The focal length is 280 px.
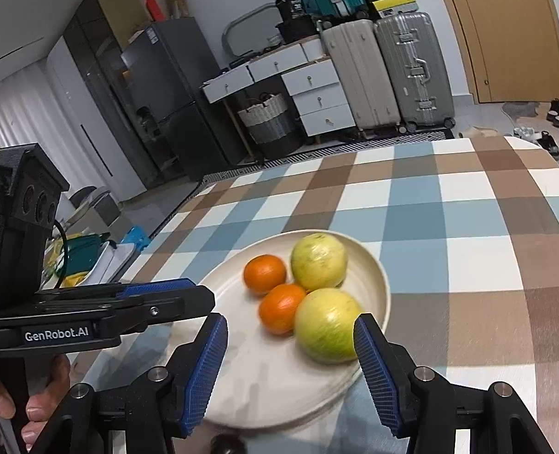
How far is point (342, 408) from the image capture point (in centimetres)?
15.4

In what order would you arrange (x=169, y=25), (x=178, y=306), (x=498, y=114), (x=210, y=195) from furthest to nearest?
(x=169, y=25) > (x=498, y=114) > (x=210, y=195) > (x=178, y=306)

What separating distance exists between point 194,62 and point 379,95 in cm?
150.8

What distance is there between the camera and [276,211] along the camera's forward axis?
41.2 cm

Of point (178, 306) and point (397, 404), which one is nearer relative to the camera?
point (397, 404)

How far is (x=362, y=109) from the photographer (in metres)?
1.72

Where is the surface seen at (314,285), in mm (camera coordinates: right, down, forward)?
(27, 46, 217)

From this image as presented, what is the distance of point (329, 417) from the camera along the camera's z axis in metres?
0.15

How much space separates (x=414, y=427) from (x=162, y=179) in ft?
11.47

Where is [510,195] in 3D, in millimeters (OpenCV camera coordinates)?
(254, -41, 234)

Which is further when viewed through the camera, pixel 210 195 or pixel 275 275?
pixel 210 195

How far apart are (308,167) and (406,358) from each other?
0.44 meters

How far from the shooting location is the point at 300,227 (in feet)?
1.16

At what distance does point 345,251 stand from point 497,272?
135 mm

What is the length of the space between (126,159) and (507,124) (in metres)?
3.83

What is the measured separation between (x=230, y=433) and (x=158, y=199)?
3.03 m

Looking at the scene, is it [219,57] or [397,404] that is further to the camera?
[219,57]

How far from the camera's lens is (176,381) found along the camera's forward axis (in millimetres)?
71

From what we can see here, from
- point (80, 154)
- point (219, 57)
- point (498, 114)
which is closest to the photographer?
point (498, 114)

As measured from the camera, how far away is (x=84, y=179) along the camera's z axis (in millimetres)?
3000

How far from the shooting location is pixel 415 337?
6.83 inches

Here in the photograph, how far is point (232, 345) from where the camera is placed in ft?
0.77

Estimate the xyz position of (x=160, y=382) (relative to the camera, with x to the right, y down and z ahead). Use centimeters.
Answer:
(-3.6, 4.5, 6.9)
